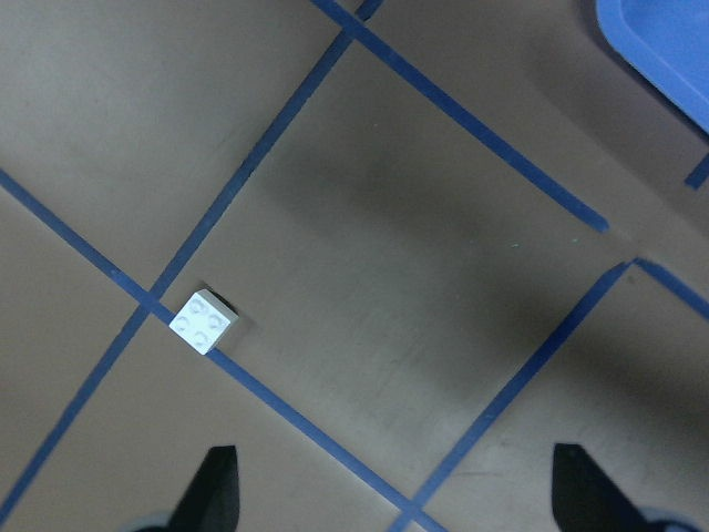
the surface at x=366, y=431 depth value	36.8 cm
range to the surface at x=334, y=437	37.1 cm
camera-to-surface at x=188, y=390 distance	37.7 cm
the surface at x=564, y=101 range from camera	33.7 cm
est. distance the surface at x=564, y=101 to the surface at x=334, y=437	27.9 cm
